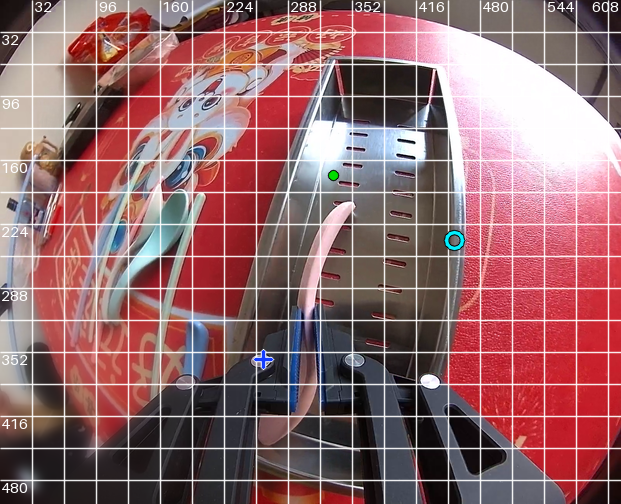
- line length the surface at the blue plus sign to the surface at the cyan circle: 9.4 cm
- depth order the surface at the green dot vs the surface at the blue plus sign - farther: the surface at the green dot
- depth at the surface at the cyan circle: 9.4 cm
